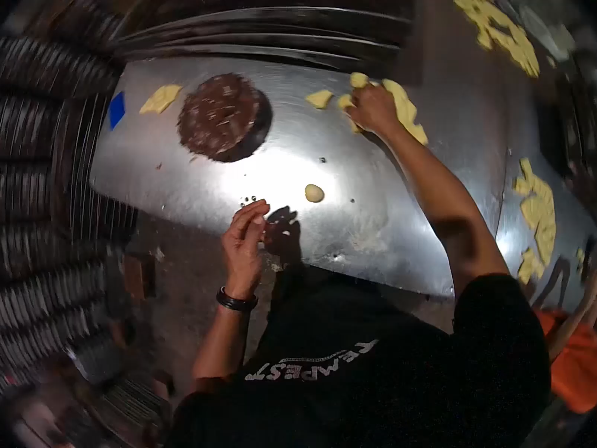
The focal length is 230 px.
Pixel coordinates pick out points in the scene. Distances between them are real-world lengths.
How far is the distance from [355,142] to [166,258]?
54.20 inches

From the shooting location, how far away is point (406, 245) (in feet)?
1.457

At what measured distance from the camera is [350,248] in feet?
1.481

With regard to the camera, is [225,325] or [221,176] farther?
[221,176]

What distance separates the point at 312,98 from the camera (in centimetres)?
43.1

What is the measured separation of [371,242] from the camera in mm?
447

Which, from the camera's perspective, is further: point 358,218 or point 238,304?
point 358,218

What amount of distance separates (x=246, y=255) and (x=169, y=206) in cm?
32.0

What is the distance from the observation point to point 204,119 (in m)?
0.405

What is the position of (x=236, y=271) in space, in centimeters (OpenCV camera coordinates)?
(-8.6, 6.6, 30.7)

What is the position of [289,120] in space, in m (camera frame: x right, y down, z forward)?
(-0.019, -0.215, 0.446)

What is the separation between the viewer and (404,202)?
0.438 m

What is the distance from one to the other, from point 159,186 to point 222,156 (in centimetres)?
19.4

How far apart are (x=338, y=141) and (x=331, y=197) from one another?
11.4 centimetres

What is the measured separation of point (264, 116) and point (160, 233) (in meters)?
1.316

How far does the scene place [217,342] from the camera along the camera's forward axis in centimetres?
29.7

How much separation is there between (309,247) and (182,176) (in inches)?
13.22

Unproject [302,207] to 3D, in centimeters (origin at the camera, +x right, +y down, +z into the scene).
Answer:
(0.8, -3.3, 45.3)

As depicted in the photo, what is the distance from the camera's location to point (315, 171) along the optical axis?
44.4 centimetres

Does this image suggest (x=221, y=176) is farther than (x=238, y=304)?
Yes

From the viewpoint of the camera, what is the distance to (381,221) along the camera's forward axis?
17.43 inches
